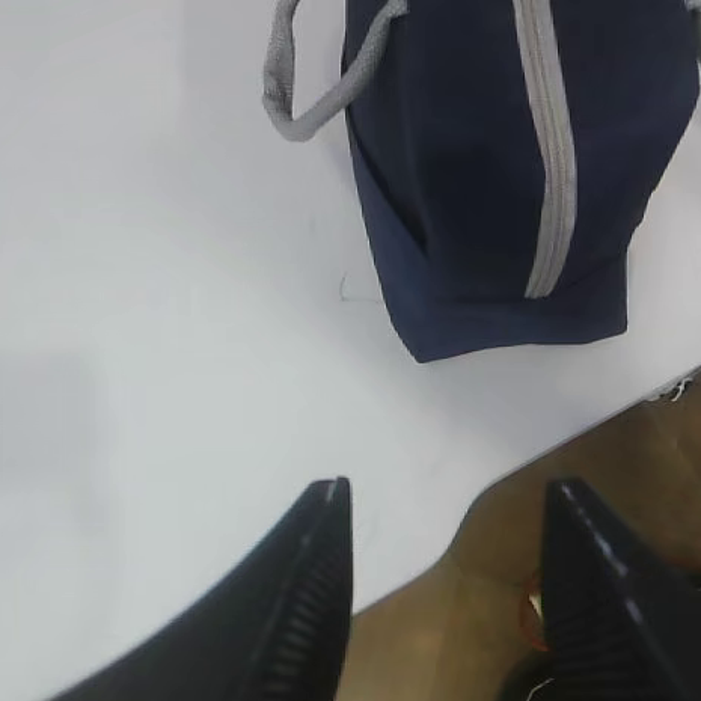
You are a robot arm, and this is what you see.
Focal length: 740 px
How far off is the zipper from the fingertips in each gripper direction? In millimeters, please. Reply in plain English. The fingertips need to go 33 mm right, 73 mm up and 195 mm forward.
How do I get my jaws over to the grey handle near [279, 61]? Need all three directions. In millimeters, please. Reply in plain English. 89 mm left, 71 mm up and 328 mm forward from the fingertips.
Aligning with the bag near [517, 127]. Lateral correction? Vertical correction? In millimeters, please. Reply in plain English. Needs 27 mm right and 49 mm up to point at the bag.
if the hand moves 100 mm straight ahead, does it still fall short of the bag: Yes
